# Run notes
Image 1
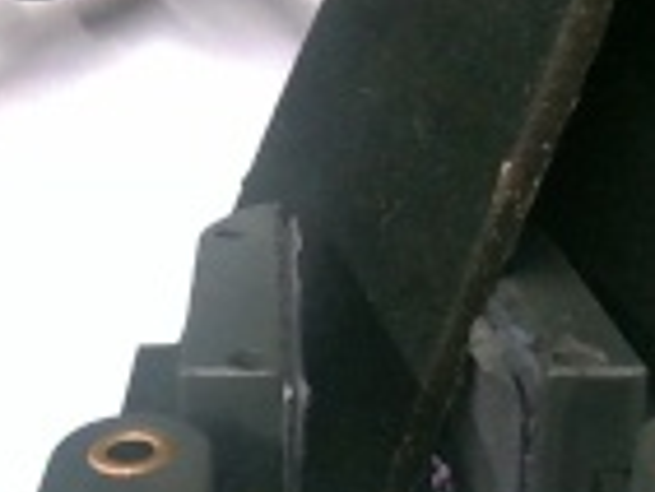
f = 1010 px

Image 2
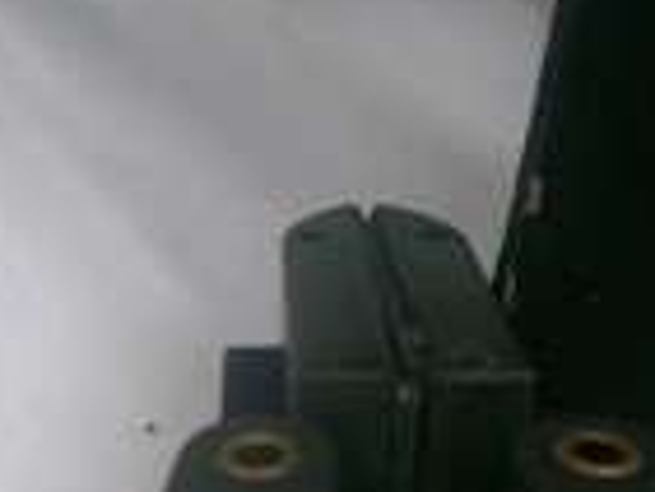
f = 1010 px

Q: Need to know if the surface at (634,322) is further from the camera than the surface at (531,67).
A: no
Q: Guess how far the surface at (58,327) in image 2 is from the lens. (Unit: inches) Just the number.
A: 4.8
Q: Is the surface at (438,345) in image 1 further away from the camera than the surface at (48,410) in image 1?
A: no
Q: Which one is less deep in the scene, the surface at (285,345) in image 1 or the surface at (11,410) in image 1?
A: surface at (285,345) in image 1
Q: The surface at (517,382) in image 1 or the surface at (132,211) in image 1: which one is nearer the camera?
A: surface at (517,382) in image 1
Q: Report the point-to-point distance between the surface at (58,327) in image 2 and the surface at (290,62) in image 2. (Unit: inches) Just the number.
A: 1.9
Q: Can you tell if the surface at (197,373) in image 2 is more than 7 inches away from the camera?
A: no
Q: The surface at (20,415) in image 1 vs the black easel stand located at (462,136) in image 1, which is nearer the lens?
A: black easel stand located at (462,136) in image 1
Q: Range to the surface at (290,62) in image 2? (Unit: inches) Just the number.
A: 5.6
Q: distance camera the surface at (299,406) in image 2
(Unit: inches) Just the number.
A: 3.0
